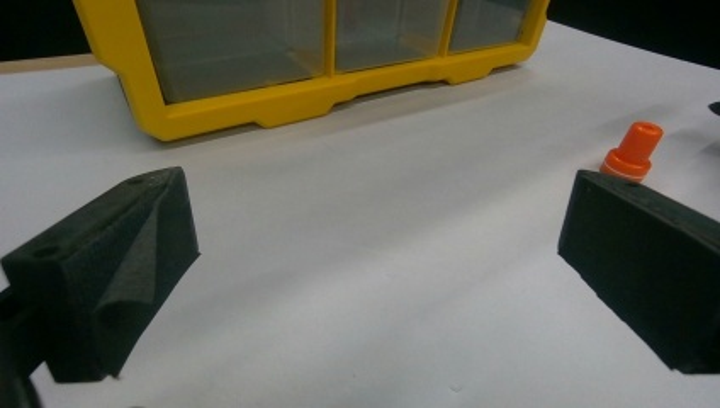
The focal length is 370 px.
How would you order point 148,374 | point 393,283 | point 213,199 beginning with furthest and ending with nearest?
1. point 213,199
2. point 393,283
3. point 148,374

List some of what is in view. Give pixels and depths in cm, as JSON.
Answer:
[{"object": "organizer", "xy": [255, 106], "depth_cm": 25.1}]

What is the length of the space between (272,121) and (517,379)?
0.711 ft

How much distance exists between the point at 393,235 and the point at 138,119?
0.541 ft

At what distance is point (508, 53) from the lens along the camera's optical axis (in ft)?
1.243

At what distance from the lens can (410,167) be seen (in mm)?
245

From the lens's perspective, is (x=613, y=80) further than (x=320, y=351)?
Yes

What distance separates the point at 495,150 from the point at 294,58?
0.159 meters

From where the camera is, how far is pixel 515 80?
1.265ft

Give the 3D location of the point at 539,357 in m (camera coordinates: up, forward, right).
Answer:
(-0.062, 0.147, 0.072)

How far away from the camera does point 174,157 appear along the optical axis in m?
0.232

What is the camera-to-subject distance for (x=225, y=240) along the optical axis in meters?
0.182

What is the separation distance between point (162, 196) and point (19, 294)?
0.028 m

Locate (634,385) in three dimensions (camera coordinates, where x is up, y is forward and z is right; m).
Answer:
(-0.070, 0.142, 0.106)

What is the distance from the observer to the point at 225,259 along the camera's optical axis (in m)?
0.173

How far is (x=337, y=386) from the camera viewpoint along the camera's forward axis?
0.132m

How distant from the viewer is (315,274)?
0.558ft

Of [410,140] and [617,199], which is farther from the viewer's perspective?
[410,140]
